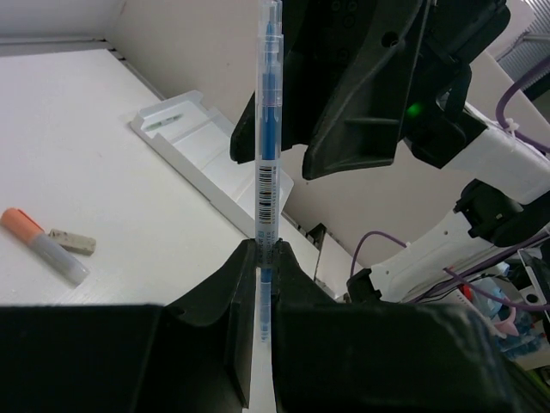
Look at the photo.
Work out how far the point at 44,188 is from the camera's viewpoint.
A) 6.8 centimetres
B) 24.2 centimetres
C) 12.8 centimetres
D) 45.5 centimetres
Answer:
D)
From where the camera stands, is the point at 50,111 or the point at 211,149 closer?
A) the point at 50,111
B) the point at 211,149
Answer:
A)
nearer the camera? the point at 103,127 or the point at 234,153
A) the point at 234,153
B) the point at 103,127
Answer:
A)
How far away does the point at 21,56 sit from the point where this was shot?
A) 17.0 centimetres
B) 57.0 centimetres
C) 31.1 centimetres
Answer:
B)
